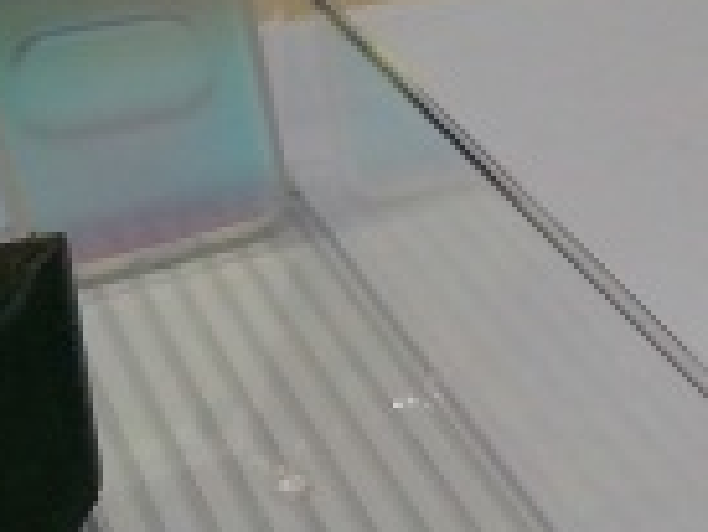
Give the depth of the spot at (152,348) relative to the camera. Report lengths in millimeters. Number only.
296
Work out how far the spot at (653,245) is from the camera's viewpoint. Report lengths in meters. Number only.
0.333
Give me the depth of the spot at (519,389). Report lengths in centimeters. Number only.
28.4
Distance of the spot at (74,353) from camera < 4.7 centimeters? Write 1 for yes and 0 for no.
0
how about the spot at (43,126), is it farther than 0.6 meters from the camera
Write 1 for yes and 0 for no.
0
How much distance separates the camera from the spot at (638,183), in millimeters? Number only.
361
